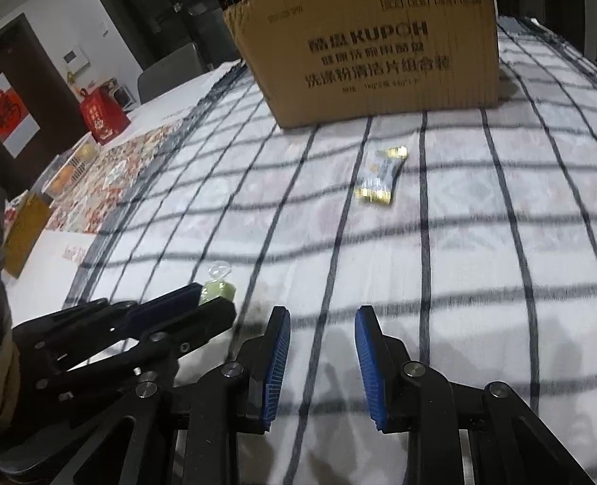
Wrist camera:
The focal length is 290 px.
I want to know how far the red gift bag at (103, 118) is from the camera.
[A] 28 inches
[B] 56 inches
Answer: A
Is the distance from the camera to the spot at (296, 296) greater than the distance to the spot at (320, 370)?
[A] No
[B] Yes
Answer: B
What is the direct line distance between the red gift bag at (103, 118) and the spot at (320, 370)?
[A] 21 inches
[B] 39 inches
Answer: B
